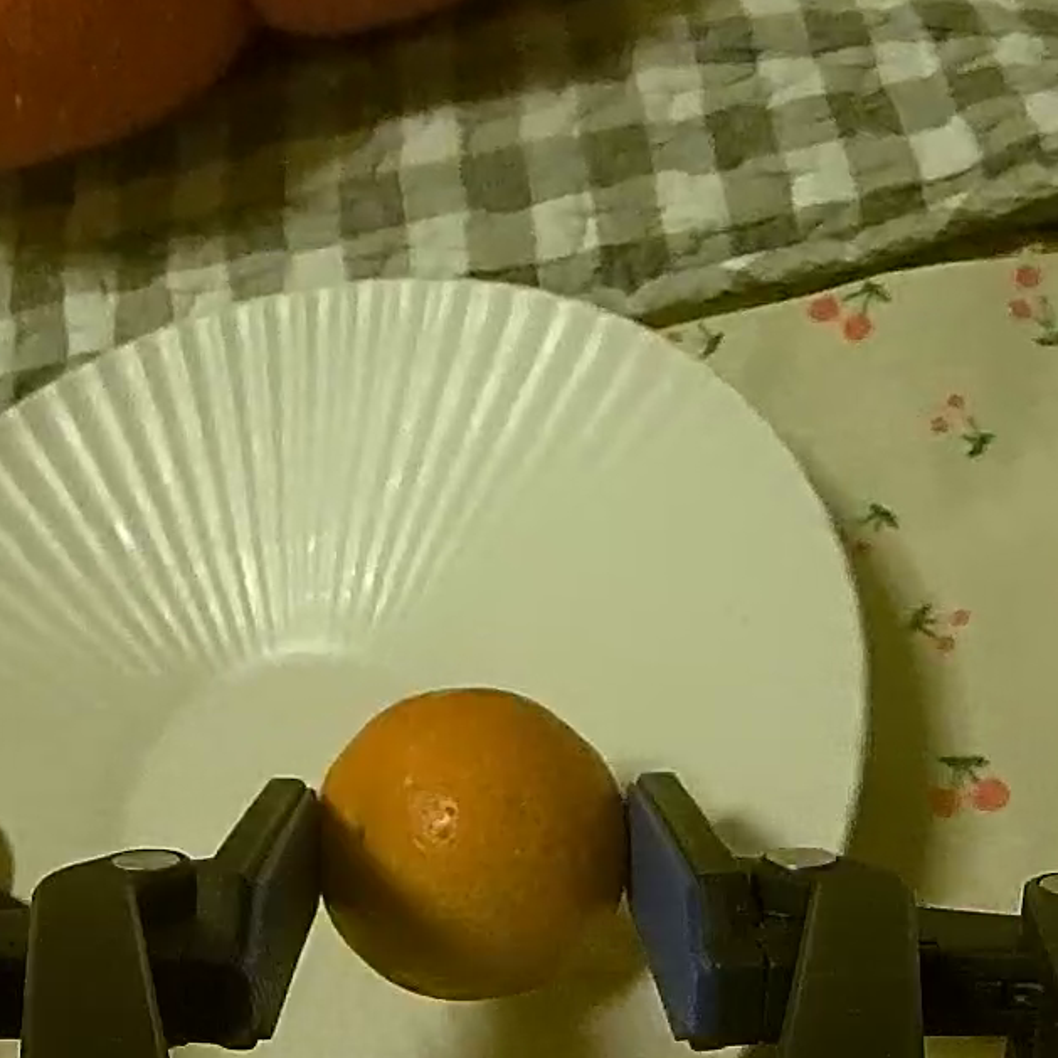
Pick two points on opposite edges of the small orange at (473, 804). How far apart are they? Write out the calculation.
Actual size ≈ 3.3 cm
Edge pixels: (473, 690), (473, 998)
Apparent size = 998 − 690 = 308 px
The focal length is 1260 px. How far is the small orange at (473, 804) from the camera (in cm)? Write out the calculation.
Distance from the camera = focal length × actual size ÷ apparent size = 1260 × 3.3 ÷ 308 = 13.5 cm
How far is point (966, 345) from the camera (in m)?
0.248
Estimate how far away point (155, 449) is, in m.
0.266
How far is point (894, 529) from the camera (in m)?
0.237
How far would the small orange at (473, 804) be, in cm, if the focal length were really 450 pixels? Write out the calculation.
Distance from the camera = focal length × actual size ÷ apparent size = 450 × 3.3 ÷ 308 = 4.8 cm
